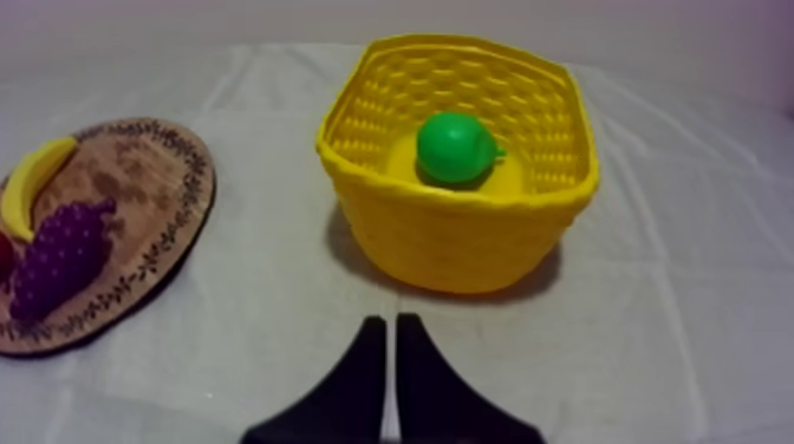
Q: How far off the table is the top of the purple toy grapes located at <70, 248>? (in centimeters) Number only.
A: 5.0
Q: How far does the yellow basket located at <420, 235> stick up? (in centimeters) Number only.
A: 10.4
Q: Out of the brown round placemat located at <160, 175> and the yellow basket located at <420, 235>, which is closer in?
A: yellow basket
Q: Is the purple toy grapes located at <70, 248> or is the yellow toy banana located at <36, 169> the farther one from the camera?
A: yellow toy banana
